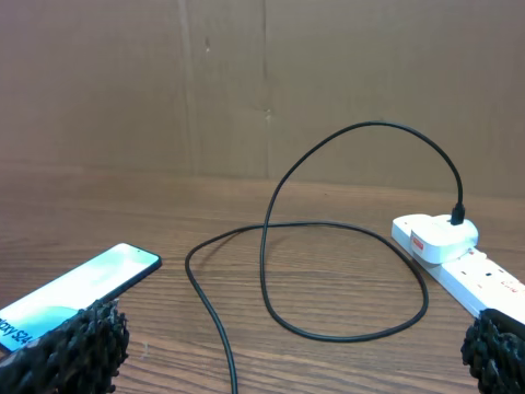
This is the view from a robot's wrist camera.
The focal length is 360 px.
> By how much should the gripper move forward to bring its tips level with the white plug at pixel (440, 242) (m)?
That'd be 0.247m.
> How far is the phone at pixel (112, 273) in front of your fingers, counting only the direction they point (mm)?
Looks like 248mm.
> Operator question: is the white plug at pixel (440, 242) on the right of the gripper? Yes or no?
Yes
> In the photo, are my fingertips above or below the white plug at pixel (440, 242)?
The fingertips appear below the white plug at pixel (440, 242) in the photo.
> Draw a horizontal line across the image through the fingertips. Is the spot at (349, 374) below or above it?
In the image, the spot at (349, 374) is below the fingertips.
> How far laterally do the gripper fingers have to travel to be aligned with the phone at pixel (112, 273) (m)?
My estimate is 0.215m to the left.
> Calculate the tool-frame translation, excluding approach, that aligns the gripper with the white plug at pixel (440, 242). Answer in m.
The gripper should go 0.141m to the right and 0.128m down.
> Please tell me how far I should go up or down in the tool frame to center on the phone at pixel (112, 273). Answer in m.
The up/down move of the end effector in its own frame that lines it up with the phone at pixel (112, 273) is 0.170m down.
